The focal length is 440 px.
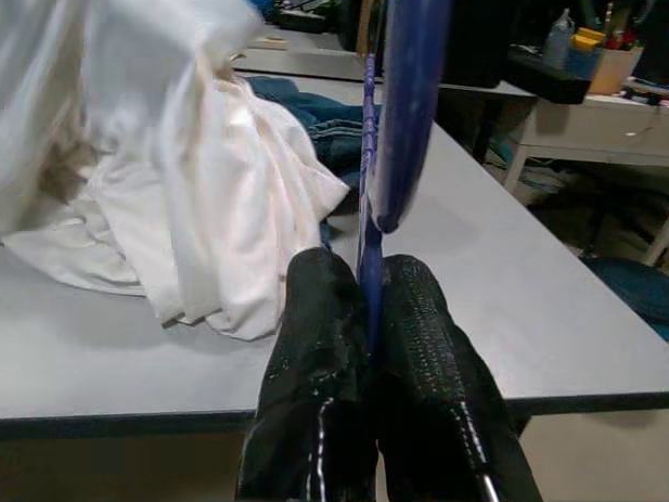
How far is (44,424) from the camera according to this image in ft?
0.61

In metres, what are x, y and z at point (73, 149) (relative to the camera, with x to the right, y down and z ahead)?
(-0.174, -0.068, 0.288)

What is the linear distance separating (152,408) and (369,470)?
0.539 feet

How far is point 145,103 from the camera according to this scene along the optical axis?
0.860 ft

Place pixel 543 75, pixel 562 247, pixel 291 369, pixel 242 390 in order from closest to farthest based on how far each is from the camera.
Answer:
pixel 291 369 → pixel 242 390 → pixel 562 247 → pixel 543 75

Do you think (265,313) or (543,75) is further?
(543,75)

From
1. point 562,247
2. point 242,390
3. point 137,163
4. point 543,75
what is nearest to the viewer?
point 242,390

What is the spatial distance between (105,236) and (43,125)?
8.0 centimetres

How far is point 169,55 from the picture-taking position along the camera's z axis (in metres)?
0.26

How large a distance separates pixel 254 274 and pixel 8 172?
17.1cm

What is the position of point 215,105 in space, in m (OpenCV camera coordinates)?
(-0.071, -0.087, 0.260)

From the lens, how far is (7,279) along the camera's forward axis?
24.6 cm

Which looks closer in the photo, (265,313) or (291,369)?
(291,369)

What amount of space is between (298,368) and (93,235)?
24.8 centimetres

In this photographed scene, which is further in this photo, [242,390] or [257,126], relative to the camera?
[257,126]

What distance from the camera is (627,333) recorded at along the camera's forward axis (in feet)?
0.98

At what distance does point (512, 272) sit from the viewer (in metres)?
0.34

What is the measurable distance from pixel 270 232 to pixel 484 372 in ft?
0.64

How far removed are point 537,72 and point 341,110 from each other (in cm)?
69.2

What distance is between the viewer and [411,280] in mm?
78

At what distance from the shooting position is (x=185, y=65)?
0.848ft

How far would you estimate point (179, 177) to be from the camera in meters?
0.24

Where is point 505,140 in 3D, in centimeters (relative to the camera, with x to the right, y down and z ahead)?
(40.8, -26.3, 103.2)
